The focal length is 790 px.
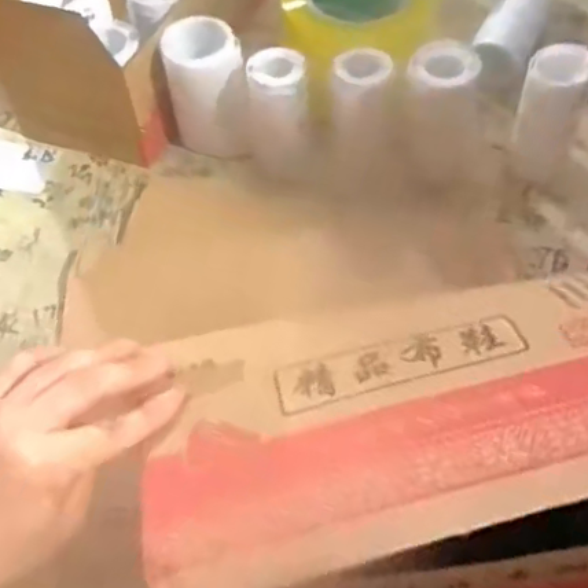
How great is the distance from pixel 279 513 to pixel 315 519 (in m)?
0.02

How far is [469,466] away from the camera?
33.6 cm

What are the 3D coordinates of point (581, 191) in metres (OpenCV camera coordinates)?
(0.222, -0.081, 0.625)

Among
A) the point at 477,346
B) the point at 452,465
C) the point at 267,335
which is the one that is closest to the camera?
the point at 452,465

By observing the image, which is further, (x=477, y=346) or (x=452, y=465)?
(x=477, y=346)

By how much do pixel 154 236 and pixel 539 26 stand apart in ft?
1.26

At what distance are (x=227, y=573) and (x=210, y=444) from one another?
67 mm

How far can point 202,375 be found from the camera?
1.368 feet

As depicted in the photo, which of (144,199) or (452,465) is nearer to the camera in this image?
(452,465)

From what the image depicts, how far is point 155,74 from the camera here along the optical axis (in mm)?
600

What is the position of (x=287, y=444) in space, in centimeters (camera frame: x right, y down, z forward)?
(-0.4, 6.8, 37.0)

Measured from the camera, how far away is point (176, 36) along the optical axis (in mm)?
599

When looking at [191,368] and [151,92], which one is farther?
[151,92]

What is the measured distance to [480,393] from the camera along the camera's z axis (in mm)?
361

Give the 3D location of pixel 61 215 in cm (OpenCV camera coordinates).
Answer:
(-19.1, -6.5, 63.1)

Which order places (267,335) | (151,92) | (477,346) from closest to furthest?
1. (477,346)
2. (267,335)
3. (151,92)

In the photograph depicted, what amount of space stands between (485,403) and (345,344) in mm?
80

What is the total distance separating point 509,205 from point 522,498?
0.35 m

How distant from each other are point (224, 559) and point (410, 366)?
12.4 cm

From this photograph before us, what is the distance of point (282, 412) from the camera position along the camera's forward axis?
0.38m

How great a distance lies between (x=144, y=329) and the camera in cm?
55.2

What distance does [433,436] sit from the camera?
0.35 meters

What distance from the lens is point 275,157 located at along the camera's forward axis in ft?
2.04
